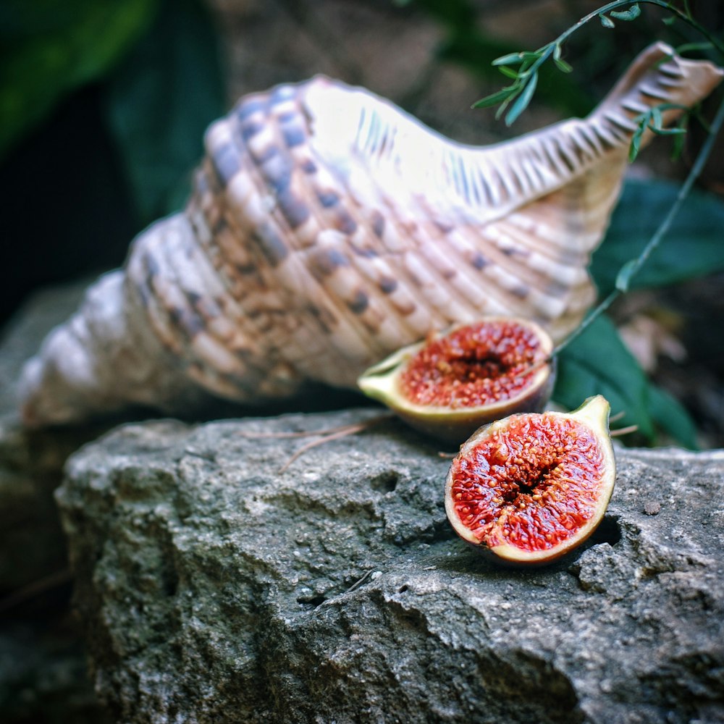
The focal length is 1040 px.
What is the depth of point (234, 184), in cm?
30.9
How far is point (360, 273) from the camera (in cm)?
30.1
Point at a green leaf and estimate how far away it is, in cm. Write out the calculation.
Position in the image: (604, 376)
Opposite edges: (573, 340), (653, 436)
Apparent span = √((653 − 573)² + (436 − 340)²) = 125 px
Real span ≈ 4.2 cm
Depth = focal length × real span / apparent span = 1040 × 4.2 / 125 = 34.9 cm
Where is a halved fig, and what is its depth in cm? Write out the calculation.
Position in the image: (465, 376)
Opposite edges: (365, 394), (549, 359)
Apparent span = √((549 − 365)² + (394 − 359)²) = 187 px
Real span ≈ 5.2 cm
Depth = focal length × real span / apparent span = 1040 × 5.2 / 187 = 28.9 cm
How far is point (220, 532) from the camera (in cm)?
26.5
